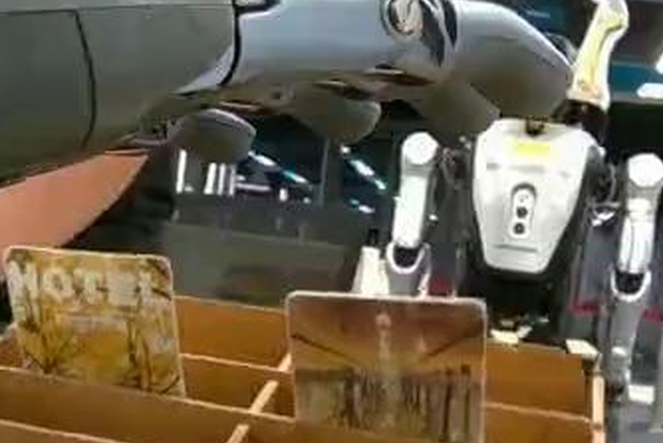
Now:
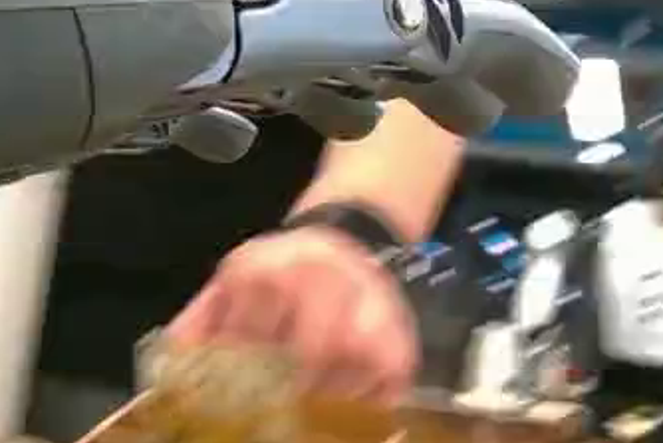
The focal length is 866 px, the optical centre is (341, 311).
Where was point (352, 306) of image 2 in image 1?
moved
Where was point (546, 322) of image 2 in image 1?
[420, 239]
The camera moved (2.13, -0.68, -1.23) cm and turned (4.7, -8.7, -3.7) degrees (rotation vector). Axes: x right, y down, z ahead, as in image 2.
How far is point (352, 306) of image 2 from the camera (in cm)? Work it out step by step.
Same point in image 1: it moved, so can't triangulate
Depth ≈ 36.3 cm
